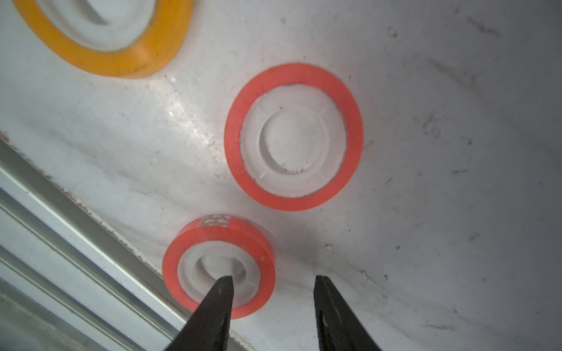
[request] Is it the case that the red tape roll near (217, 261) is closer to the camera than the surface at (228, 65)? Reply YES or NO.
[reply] NO
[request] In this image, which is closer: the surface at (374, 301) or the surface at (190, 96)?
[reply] the surface at (190, 96)
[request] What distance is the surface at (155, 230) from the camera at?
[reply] 9 cm
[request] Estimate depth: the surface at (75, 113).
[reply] 8 cm
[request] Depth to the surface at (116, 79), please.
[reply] 7 cm
